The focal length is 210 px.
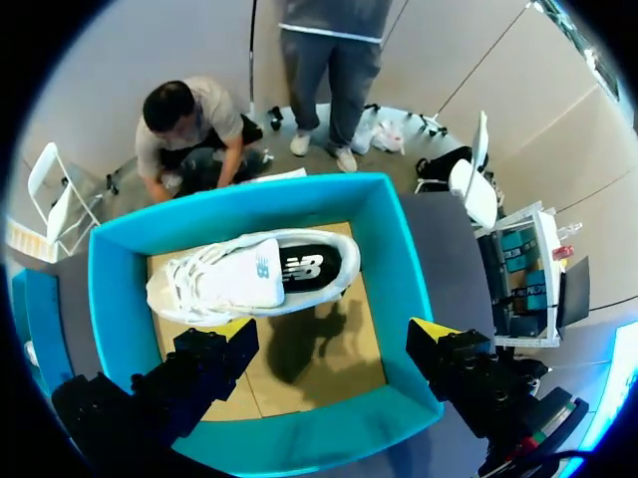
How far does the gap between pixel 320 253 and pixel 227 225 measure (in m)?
0.125

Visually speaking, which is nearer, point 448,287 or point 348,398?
point 348,398

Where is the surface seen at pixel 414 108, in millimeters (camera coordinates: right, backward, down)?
(741, -1519, -1254)

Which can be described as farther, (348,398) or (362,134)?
(362,134)

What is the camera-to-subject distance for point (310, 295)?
0.219 m

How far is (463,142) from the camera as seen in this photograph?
1.692m

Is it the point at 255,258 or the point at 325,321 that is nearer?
the point at 255,258

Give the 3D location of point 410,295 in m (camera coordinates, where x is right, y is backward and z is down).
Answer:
(0.083, -0.212, 0.055)

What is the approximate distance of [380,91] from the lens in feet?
4.312

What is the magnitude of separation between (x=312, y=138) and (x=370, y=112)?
637 millimetres

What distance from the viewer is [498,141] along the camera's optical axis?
138.1 cm

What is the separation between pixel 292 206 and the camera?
24.2cm

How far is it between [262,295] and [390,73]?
5.473 ft

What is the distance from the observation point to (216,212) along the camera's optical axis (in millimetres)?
202

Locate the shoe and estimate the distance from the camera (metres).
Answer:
[254,274], 0.190 metres

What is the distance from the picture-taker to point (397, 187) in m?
1.383

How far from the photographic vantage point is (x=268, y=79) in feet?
3.093

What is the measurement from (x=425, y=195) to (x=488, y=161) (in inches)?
78.52
